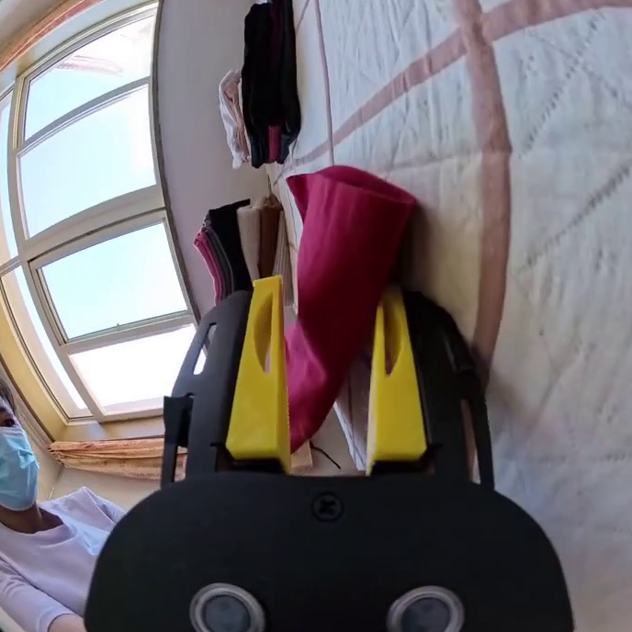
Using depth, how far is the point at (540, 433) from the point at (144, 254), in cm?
188.8 centimeters.
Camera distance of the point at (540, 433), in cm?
6.9 centimeters.
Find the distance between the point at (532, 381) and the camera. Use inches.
2.9 inches.
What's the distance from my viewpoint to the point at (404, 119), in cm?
11.0 centimeters.
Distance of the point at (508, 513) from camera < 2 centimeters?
No.
